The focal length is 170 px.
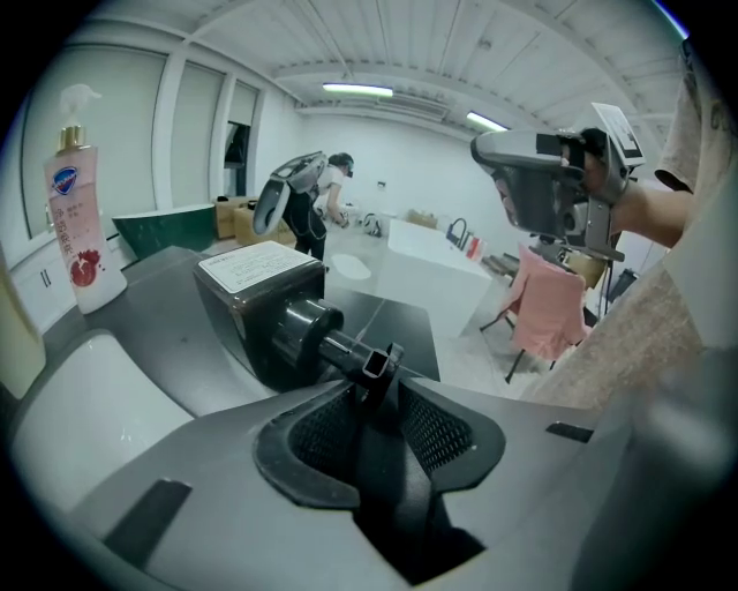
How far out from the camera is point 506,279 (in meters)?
3.184

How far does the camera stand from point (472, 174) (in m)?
3.234

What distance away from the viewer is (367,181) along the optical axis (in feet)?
12.100

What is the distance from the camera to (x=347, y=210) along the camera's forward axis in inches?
142.29

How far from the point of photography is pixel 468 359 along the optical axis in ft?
3.887

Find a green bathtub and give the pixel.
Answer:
(163, 225)

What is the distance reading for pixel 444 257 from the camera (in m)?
1.201

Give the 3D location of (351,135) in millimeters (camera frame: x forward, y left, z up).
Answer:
(3158, 541, 3614)

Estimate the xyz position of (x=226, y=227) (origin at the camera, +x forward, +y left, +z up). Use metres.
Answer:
(1.875, 2.018, 0.900)

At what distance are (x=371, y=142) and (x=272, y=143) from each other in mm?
2120

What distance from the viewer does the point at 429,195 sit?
364.8 cm

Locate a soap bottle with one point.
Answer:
[77,218]

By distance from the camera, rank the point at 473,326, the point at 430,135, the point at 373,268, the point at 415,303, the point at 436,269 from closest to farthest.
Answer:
the point at 436,269
the point at 415,303
the point at 473,326
the point at 373,268
the point at 430,135

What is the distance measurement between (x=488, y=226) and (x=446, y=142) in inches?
87.42

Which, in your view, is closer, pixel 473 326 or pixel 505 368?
pixel 505 368

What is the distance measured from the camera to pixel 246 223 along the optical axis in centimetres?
176.3

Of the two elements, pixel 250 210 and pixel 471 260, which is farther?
pixel 250 210

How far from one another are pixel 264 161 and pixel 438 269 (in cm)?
382.6

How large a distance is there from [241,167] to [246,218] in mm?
1956
